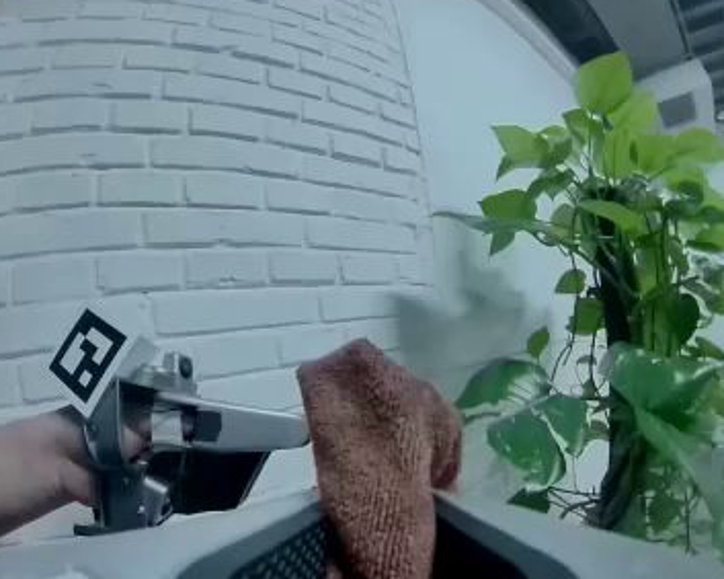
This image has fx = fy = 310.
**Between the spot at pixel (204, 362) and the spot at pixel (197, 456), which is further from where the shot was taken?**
the spot at pixel (204, 362)

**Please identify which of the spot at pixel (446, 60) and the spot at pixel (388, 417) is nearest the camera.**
the spot at pixel (388, 417)

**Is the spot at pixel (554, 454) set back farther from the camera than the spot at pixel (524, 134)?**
nope

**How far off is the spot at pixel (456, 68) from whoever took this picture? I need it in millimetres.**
892 millimeters

